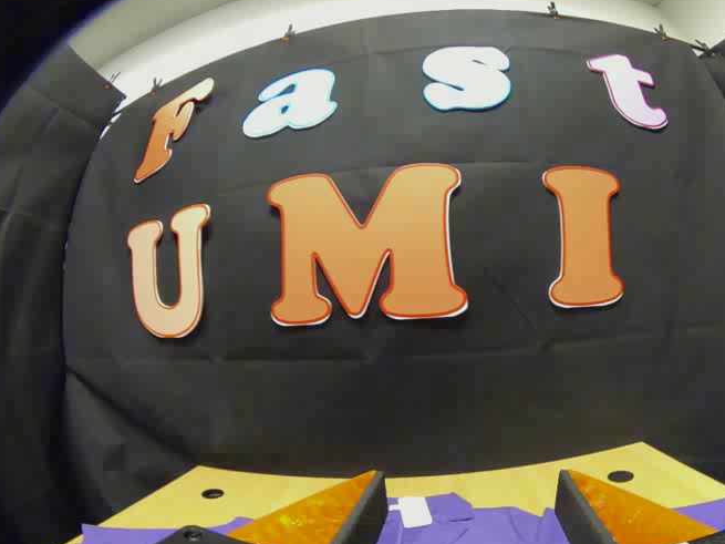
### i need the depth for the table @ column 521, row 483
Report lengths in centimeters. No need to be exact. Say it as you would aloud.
Fifty-six centimetres

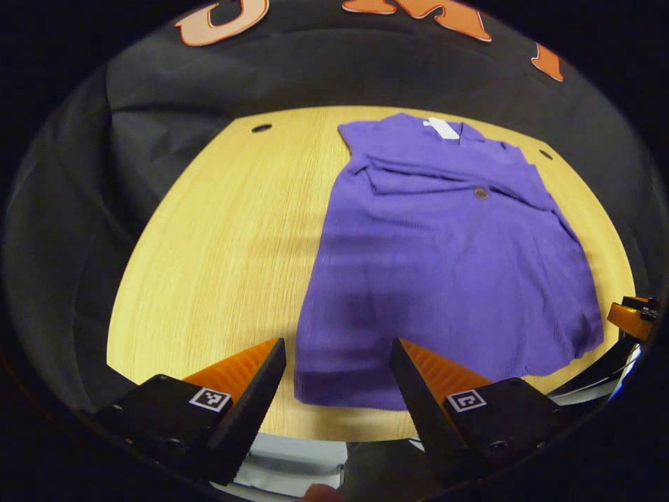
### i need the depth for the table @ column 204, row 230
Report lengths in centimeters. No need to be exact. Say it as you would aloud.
Twenty-eight centimetres

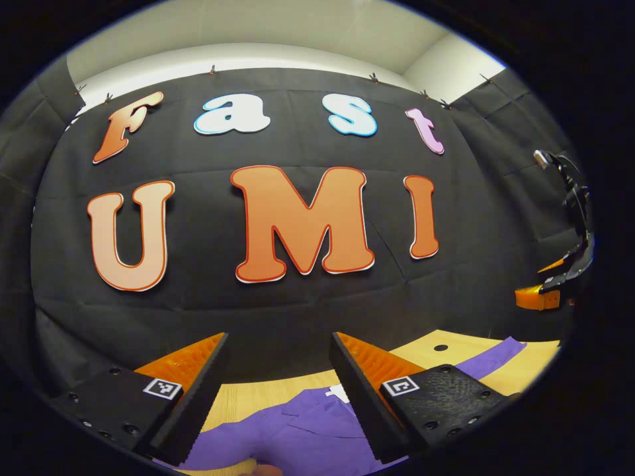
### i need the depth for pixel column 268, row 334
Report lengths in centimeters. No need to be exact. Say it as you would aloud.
Fifty centimetres

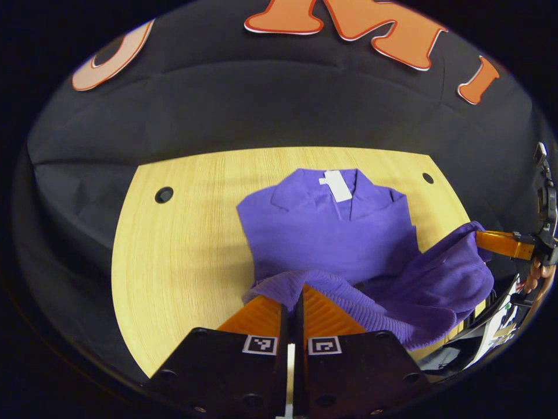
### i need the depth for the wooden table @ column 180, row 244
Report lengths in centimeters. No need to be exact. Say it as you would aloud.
Forty centimetres

